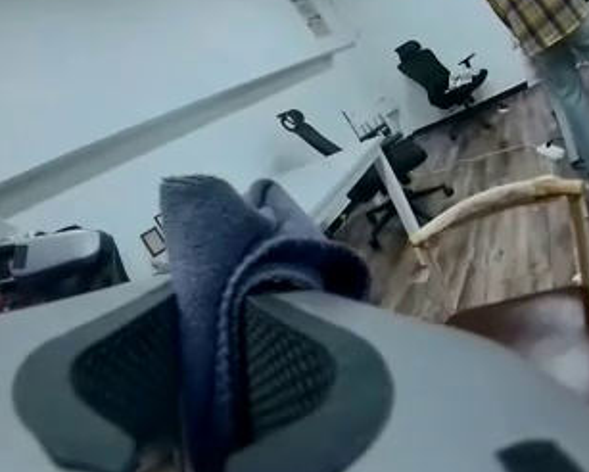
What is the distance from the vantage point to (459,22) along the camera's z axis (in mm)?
2456

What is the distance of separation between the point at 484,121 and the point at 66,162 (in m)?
3.46

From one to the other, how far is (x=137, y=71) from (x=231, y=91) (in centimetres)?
71.9

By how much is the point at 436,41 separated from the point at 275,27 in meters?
1.86

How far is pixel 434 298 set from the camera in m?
1.41

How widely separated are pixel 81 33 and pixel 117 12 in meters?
0.32

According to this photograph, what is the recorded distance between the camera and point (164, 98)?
147.2 centimetres

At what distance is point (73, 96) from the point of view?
43.63 inches

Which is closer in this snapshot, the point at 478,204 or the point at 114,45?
the point at 478,204

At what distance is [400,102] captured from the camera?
11.211 ft

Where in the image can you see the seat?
(557,342)

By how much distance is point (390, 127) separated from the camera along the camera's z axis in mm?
3313

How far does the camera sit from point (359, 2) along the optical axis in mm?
2769

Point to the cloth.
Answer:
(235, 248)

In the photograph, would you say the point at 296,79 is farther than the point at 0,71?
Yes

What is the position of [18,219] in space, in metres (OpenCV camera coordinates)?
(-1.315, 0.020, 1.041)

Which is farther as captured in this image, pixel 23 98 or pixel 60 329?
pixel 23 98

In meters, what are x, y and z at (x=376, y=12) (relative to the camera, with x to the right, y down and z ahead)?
(1.122, -2.457, 2.771)

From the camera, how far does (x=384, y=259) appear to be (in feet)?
6.24
